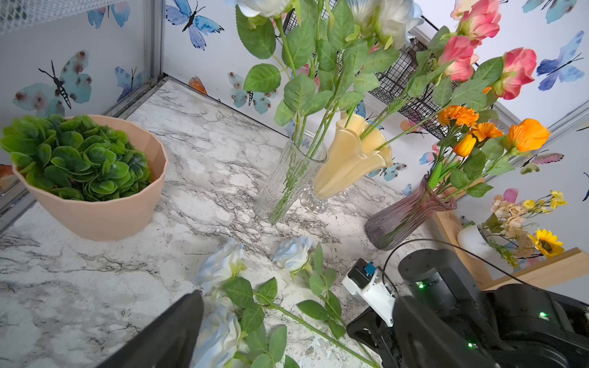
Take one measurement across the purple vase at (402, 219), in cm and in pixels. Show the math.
Physical size ≈ 19.8 cm
Opposite edges: (372, 243), (436, 194)
Size in pixels = √((436 - 372)² + (243 - 194)²) = 81 px
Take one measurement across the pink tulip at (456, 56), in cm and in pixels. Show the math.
Physical size ≈ 5.3 cm
Opposite edges: (444, 50), (471, 64)
Size in pixels = √((471 - 444)² + (64 - 50)²) = 30 px
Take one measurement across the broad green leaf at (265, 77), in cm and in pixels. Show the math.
Physical size ≈ 4.4 cm
Opposite edges: (246, 76), (280, 79)
Size in pixels = √((280 - 246)² + (79 - 76)²) = 34 px
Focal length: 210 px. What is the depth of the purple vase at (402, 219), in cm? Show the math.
Distance = focal length × physical size / size in pixels = 210 × 19.8 / 81 = 51.3 cm
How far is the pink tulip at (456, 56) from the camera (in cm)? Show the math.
Distance = focal length × physical size / size in pixels = 210 × 5.3 / 30 = 37.1 cm
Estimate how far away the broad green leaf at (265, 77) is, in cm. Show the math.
Distance = focal length × physical size / size in pixels = 210 × 4.4 / 34 = 27.2 cm
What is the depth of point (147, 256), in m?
0.319
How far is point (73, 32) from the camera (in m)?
0.357
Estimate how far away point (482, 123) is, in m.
0.476
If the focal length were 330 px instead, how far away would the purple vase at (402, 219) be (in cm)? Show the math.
Distance = focal length × physical size / size in pixels = 330 × 19.8 / 81 = 80.7 cm
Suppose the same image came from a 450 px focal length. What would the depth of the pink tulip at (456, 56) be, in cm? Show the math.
Distance = focal length × physical size / size in pixels = 450 × 5.3 / 30 = 79.5 cm
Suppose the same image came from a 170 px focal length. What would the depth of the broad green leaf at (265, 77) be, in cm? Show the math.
Distance = focal length × physical size / size in pixels = 170 × 4.4 / 34 = 22.0 cm
